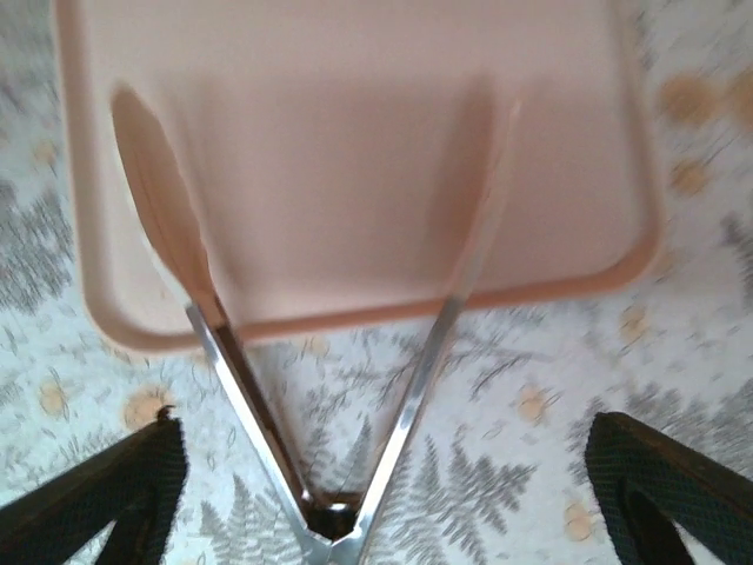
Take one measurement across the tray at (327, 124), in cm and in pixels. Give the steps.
True size ~ 27.9 cm
Edges: (71, 180), (646, 124)
Size in pixels = sqrt((646 - 71)**2 + (180 - 124)**2) = 578 px
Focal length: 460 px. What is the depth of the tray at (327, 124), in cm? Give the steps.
Distance from the camera = focal length * true size / size in pixels = 460 * 27.9 / 578 = 22.2 cm
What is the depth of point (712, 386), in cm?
21.7
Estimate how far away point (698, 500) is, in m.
0.064
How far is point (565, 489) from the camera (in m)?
0.214
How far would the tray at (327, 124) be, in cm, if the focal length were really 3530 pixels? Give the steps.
Distance from the camera = focal length * true size / size in pixels = 3530 * 27.9 / 578 = 170.4 cm
